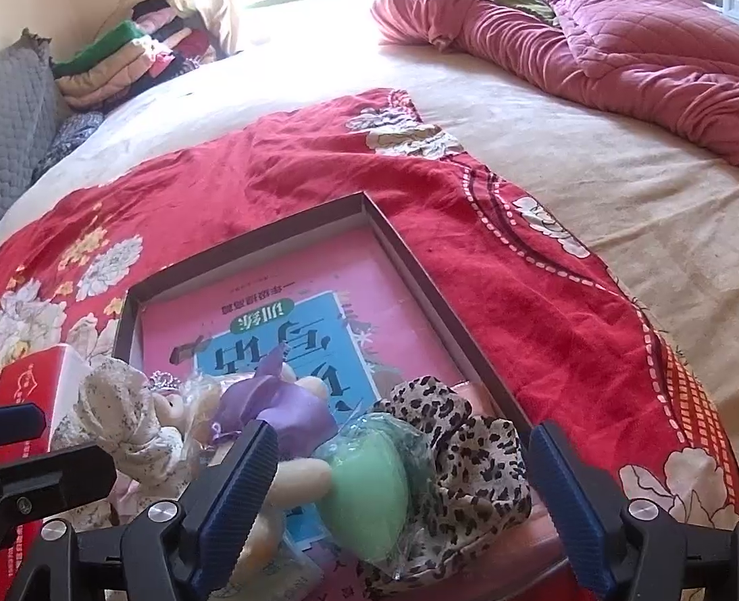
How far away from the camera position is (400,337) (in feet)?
0.86

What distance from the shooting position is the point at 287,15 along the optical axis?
2283 millimetres

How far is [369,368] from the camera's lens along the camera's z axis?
24.9 cm

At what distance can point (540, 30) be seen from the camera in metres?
0.59

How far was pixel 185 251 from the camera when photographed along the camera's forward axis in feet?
1.32

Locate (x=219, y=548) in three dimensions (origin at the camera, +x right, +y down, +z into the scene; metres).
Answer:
(-0.033, 0.052, 0.073)

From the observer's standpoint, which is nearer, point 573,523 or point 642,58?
point 573,523

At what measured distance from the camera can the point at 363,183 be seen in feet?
1.30

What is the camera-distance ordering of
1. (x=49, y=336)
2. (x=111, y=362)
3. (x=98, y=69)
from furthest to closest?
(x=98, y=69), (x=49, y=336), (x=111, y=362)

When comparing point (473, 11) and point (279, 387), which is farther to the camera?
point (473, 11)

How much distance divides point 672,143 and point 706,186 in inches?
4.16

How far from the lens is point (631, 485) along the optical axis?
0.16 metres

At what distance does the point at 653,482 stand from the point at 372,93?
63.2 centimetres

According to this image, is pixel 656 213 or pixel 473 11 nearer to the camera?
pixel 656 213

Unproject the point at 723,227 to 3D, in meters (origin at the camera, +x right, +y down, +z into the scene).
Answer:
(0.314, -0.070, 0.270)

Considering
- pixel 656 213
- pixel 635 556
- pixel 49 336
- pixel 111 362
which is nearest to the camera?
pixel 635 556

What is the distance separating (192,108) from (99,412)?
1.00m

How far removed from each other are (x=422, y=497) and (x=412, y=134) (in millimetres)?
440

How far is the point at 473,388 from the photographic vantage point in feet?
0.72

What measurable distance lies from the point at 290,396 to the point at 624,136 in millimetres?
481

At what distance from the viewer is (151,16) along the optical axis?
167.1 centimetres

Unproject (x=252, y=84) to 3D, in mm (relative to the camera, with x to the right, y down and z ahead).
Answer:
(-310, -553, 941)

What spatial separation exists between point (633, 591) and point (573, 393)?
0.573ft
